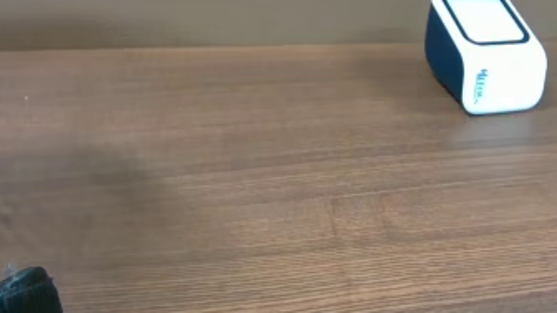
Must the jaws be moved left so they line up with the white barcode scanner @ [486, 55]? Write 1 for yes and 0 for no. 0
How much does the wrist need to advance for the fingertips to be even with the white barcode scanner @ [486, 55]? roughly 38.8 cm
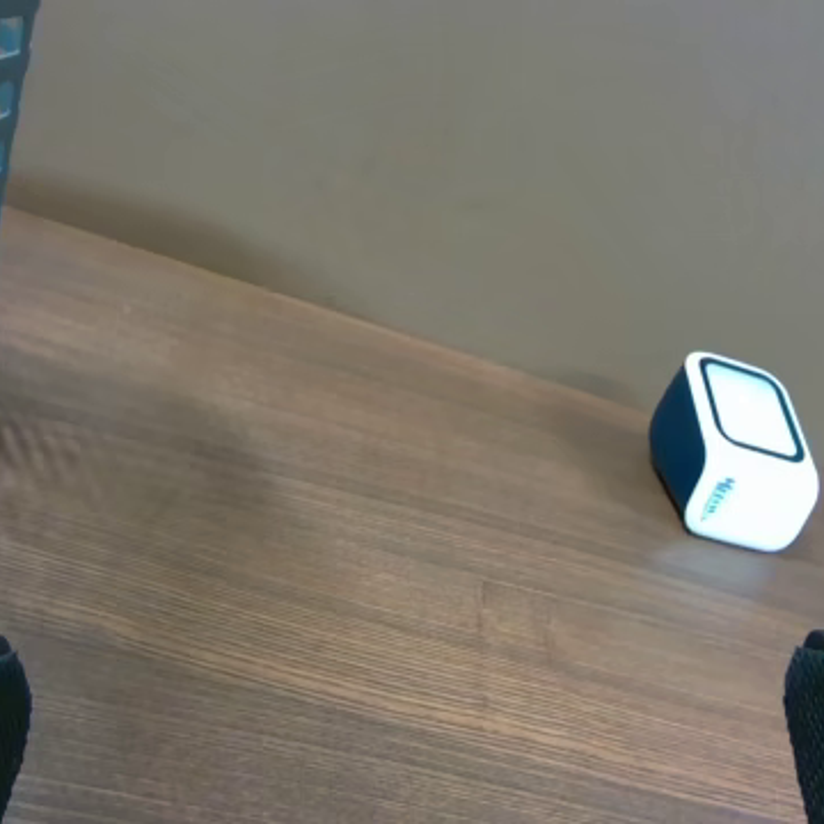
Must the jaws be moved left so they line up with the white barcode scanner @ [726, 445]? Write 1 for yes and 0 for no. 0
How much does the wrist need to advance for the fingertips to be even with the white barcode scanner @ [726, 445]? roughly 35.7 cm
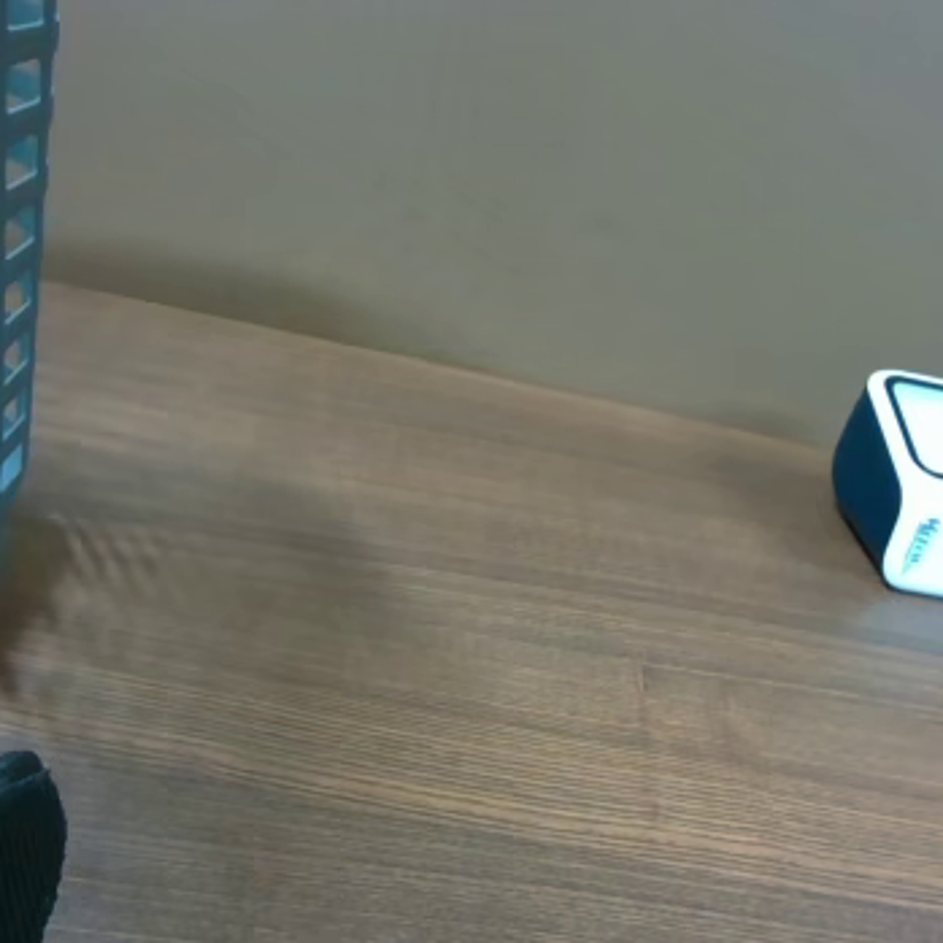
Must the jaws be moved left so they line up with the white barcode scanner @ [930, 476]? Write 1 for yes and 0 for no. 0
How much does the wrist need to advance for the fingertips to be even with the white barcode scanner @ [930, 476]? roughly 35.8 cm
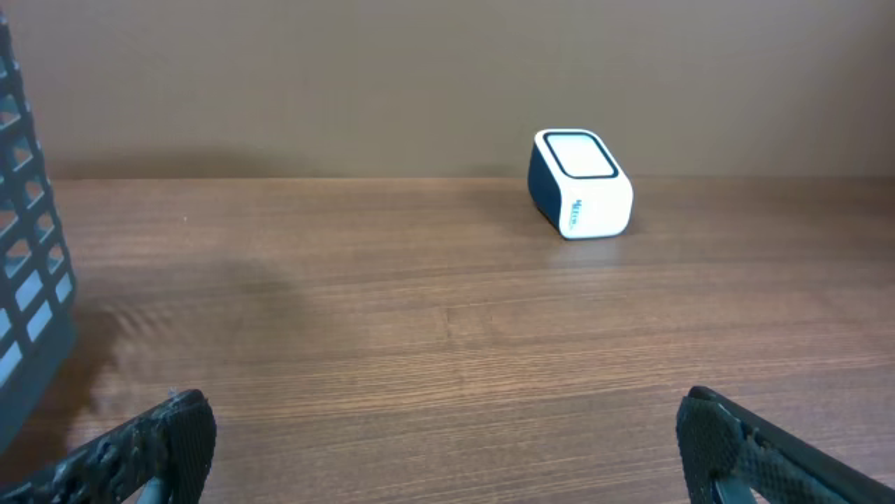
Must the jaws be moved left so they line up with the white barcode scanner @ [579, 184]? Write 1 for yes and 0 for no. 0
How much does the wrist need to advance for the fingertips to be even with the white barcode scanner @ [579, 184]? roughly 39.2 cm
